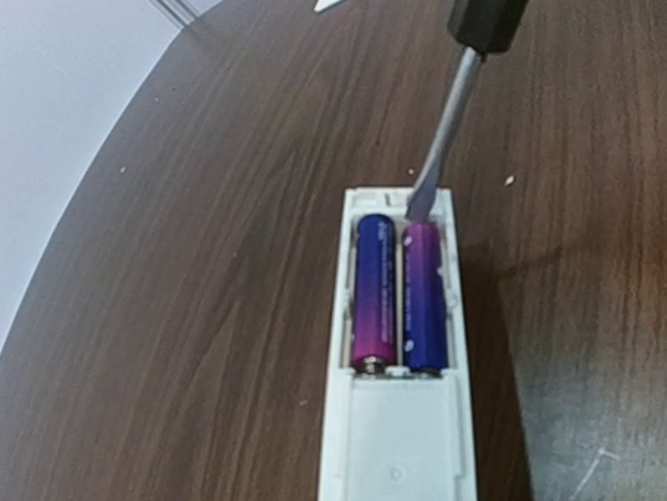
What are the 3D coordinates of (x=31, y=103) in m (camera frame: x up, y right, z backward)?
(0.197, -0.395, -0.552)

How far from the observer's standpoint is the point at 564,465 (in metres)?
0.097

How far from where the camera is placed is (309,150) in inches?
9.48

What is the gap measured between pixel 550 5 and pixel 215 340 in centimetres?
21.1

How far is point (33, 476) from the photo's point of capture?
27.1 centimetres

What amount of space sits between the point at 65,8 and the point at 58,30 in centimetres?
3.9

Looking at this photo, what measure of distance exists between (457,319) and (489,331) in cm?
3.0

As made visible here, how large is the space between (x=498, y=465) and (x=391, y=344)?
42 millimetres

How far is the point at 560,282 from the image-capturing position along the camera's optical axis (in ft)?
0.404

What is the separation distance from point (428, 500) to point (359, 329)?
40 millimetres

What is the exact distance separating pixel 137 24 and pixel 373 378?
0.756m

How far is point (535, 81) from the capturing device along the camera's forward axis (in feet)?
0.560

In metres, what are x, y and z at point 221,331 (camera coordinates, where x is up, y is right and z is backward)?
(-0.034, -0.048, -0.206)

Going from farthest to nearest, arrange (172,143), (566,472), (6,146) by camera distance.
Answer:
(6,146) > (172,143) > (566,472)

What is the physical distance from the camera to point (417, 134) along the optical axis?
0.639 ft

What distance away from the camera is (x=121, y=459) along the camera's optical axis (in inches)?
8.24

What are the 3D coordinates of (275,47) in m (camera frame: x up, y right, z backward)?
(0.157, -0.047, -0.364)

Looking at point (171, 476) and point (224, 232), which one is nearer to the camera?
point (171, 476)

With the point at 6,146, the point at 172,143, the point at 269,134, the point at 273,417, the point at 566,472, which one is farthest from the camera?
the point at 6,146

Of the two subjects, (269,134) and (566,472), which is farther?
(269,134)

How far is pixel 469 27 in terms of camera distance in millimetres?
86

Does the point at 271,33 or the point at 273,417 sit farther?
the point at 271,33

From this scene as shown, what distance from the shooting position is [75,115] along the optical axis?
599mm
